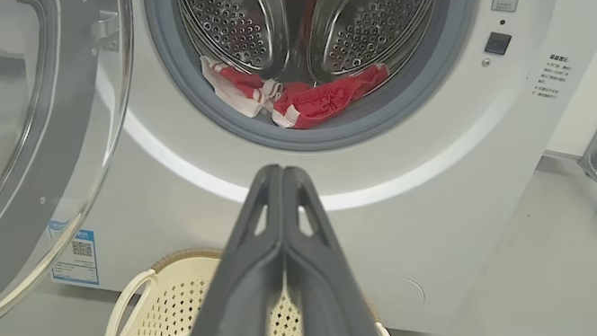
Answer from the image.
Given the point at (405, 250) and the point at (525, 297), return the one closer to the camera. Return JSON. -> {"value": "point at (405, 250)"}
The point at (239, 112) and the point at (498, 317): which one is nearer to the camera? Return JSON. -> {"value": "point at (239, 112)"}
Determine the distance from the point at (368, 219) to the point at (469, 220). Measure in centimetres. Return JSON. -> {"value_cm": 11.6}
depth check: the point at (155, 50) vs the point at (368, 219), which is farther
Return JSON. -> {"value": "point at (368, 219)"}
how far is it the point at (155, 50) to the point at (405, 250)
Measure in centimetres. Return JSON. -> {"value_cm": 37.0}
Tell me how far into the scene the point at (469, 220) sits, measured from the camera. Measure in centimetres. Return JSON. -> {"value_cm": 52.5}
The point at (525, 297) is how far from the point at (498, 317)? Measure in centimetres. Return JSON. -> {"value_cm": 11.4}
